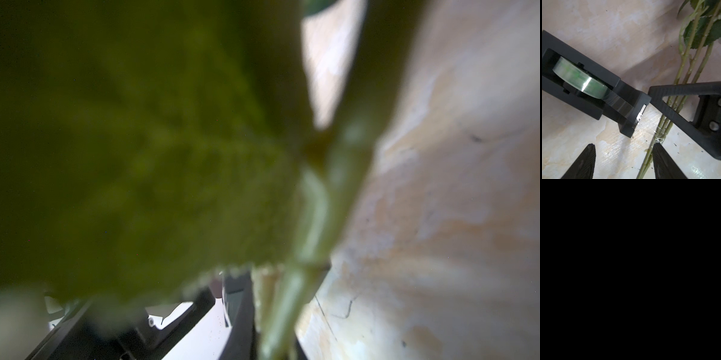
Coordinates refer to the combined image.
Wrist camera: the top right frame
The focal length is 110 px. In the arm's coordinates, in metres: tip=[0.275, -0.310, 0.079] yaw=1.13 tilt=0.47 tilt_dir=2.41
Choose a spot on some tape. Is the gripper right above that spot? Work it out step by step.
Tape: pixel (580, 82)
Where the gripper would land: (615, 124)
Offset right in the image: about -0.034 m
Offset up in the image: about 0.055 m
Image right, in the arm's axes = (cos(yaw), sin(yaw)) = (cos(1.13), sin(1.13)) = (0.427, 0.904)
Image up, in the arm's axes = (-sin(yaw), cos(yaw)) = (-0.904, 0.427)
Move = offset right * image right + offset up * image up = -0.034 * (0.427, 0.904) + 0.055 * (-0.904, 0.427) = (-0.064, -0.007) m
Goal = tip + move = (0.275, -0.310) + (-0.064, -0.007) = (0.211, -0.317) m
Length of the move = sqrt((-0.064)^2 + (-0.007)^2) = 0.064 m
Lined up (within 0.02 m)? 0.064 >= 0.02, so no
